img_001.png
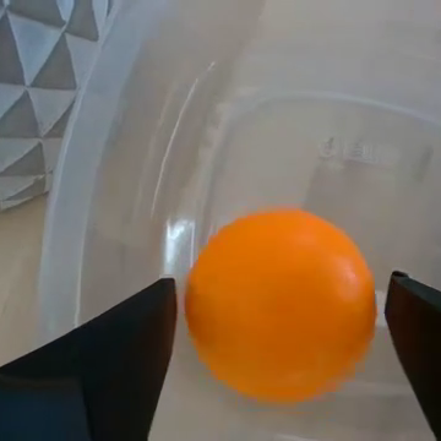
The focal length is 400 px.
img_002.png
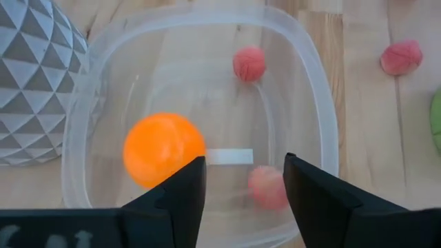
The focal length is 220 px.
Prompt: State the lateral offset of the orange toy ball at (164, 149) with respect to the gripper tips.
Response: 1.8 inches to the left

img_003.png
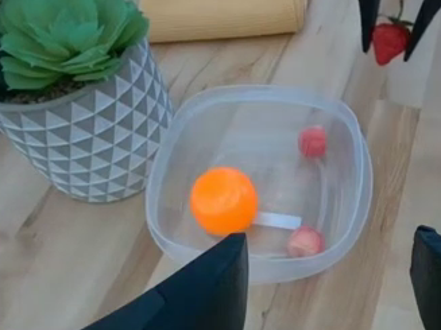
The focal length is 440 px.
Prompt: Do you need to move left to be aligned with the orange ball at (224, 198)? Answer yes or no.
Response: Yes

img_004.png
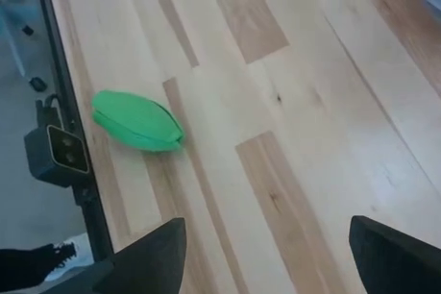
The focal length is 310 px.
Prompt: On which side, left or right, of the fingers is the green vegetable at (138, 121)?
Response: Left

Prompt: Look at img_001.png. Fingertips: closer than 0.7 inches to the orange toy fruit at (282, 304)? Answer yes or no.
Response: No

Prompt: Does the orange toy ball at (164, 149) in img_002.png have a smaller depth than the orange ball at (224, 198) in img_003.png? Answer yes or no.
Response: Yes

